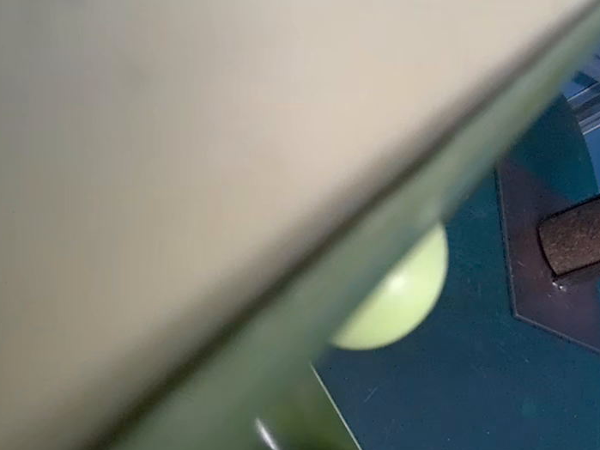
* **camera-to-spot at pixel x=562, y=365 distance (centimeters):** 46
* **camera-to-spot at pixel x=487, y=409 distance (centimeters):** 38
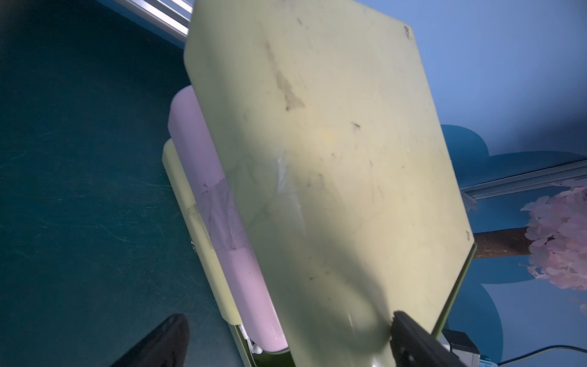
* **camera-to-spot at pixel x=146, y=270 distance (centimeters):** 23
* **camera-to-spot at pixel x=475, y=168 distance (centimeters):** 57
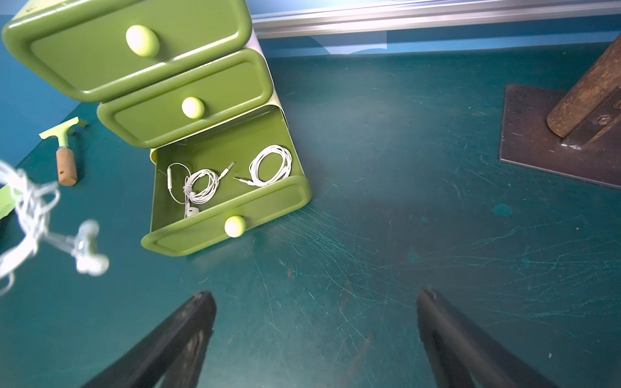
* **camera-to-spot at pixel x=64, y=46 distance (centimeters):** 19
* **camera-to-spot at pixel x=206, y=178 distance (centimeters):** 34
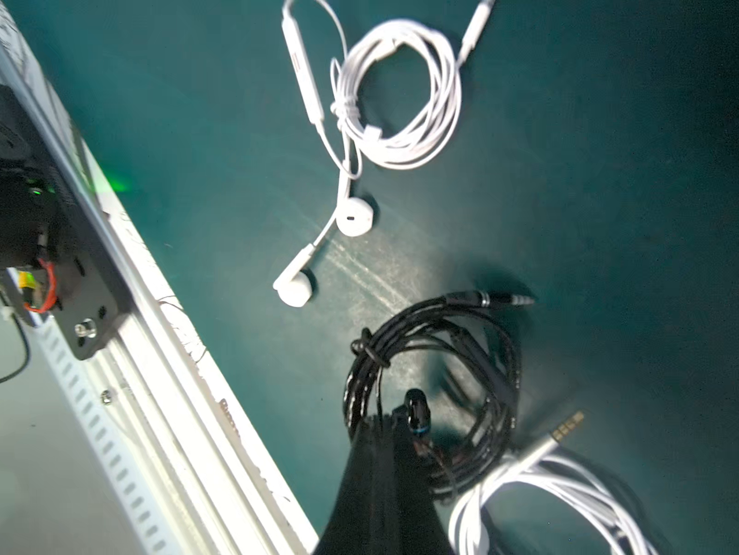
* **camera-to-spot at pixel x=367, y=508 distance (centimeters):** 6
* **camera-to-spot at pixel x=560, y=163 distance (centimeters):** 12
